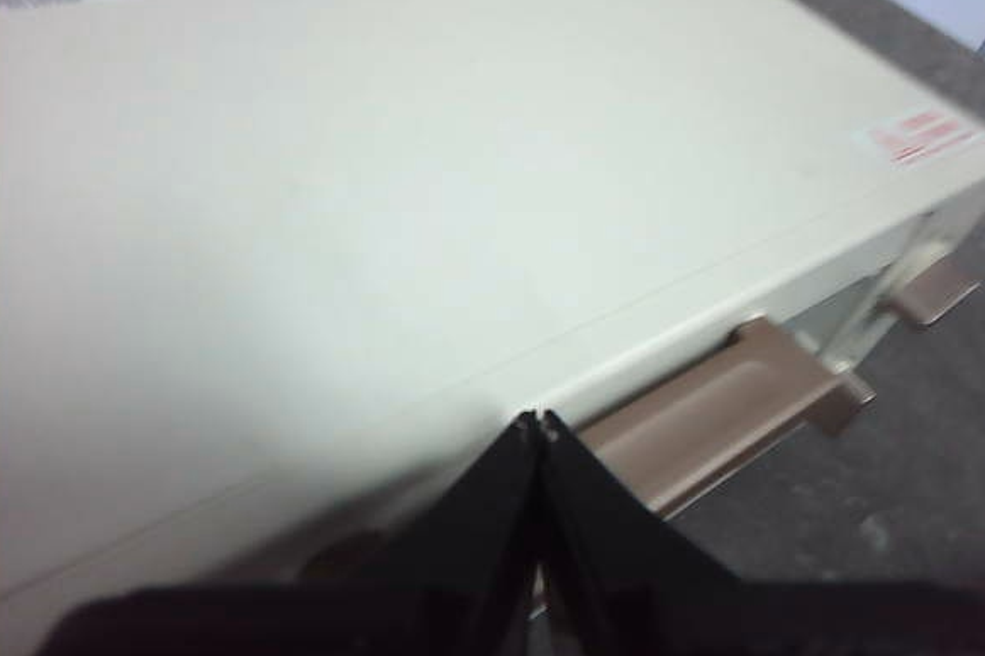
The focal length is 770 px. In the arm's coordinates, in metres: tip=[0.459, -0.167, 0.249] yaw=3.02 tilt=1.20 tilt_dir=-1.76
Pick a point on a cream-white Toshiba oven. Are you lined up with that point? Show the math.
Cream-white Toshiba oven: pixel (407, 197)
Spot straight below the gripper: (515, 557)
Gap right in the picture ~ -0.032 m
Gap up in the picture ~ 0.099 m
Picture right, in the arm's axes = (cos(yaw), sin(yaw)) = (cos(3.02), sin(3.02)) = (-0.993, 0.121)
Picture up, in the arm's axes = (-sin(yaw), cos(yaw)) = (-0.121, -0.993)
Move = gap right * picture right + gap up * picture up = -0.032 * (-0.993, 0.121) + 0.099 * (-0.121, -0.993) = (0.020, -0.102) m
New position = tip + move = (0.459, -0.167) + (0.020, -0.102) = (0.479, -0.269) m
Distance to move = sqrt(0.020**2 + (-0.102)**2) = 0.104 m
Lined up (within 0.02 m)? 0.104 >= 0.02, so no
